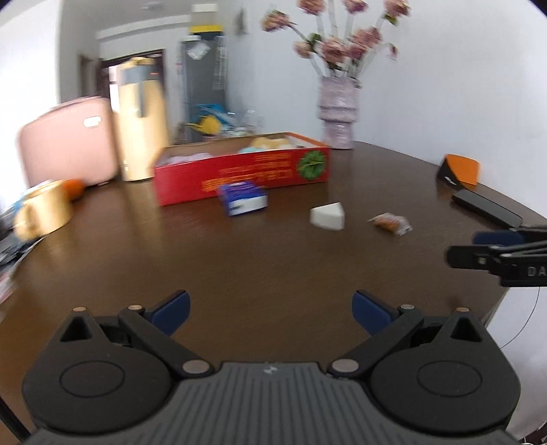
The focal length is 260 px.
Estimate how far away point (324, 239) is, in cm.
30.6
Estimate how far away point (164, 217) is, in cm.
37.7
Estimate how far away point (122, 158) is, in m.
0.561
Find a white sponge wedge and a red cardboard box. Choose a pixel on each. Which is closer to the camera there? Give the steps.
White sponge wedge: at (325, 217), depth: about 32.9 cm
Red cardboard box: at (304, 164), depth: about 46.0 cm
Compare the depths: 32.9 < 46.0
Closer to the camera: white sponge wedge
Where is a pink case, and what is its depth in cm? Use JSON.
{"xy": [71, 142], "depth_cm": 47.7}
